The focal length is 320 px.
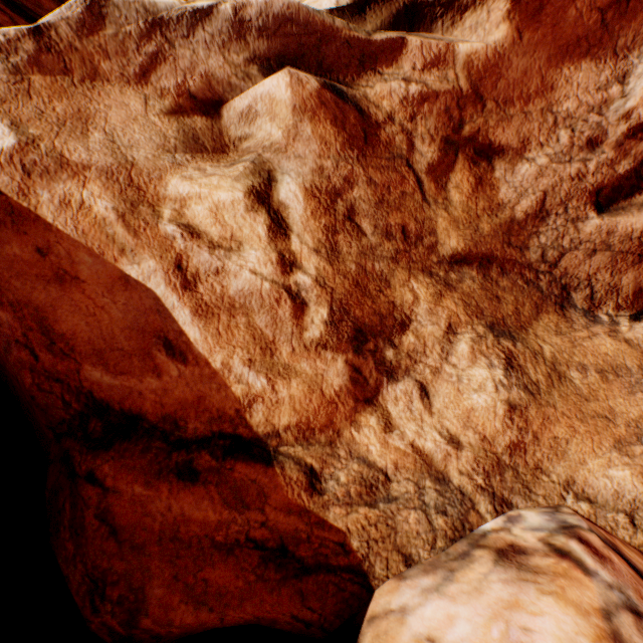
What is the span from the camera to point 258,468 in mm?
4129

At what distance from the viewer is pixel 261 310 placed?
4363mm

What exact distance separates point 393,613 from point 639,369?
5810 mm

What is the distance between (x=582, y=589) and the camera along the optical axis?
11.8 ft

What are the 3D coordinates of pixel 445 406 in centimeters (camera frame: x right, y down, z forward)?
(191, 131, 495)

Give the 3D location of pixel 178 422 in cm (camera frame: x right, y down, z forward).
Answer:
(-183, 129, 412)

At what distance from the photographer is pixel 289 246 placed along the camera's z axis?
4.46 metres

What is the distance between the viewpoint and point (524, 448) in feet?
16.5

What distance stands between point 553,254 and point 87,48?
7.85 metres

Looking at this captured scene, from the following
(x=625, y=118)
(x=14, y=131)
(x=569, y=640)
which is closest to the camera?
(x=569, y=640)

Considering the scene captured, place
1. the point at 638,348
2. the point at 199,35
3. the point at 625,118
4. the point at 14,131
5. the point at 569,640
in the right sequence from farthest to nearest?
1. the point at 638,348
2. the point at 625,118
3. the point at 199,35
4. the point at 14,131
5. the point at 569,640

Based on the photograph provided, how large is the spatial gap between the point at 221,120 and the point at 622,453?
822 cm

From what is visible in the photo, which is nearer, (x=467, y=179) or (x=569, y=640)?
(x=569, y=640)

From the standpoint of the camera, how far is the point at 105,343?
406cm

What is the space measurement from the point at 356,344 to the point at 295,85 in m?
3.64

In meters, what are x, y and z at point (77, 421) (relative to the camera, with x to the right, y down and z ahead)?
(-3.05, 1.25, 4.03)

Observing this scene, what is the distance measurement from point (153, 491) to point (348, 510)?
8.10ft

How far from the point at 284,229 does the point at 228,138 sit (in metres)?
1.79

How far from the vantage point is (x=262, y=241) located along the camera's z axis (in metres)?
4.41

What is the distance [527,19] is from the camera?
461 cm

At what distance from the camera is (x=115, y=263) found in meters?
4.17

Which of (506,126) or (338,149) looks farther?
(506,126)

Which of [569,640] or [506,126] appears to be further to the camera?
[506,126]
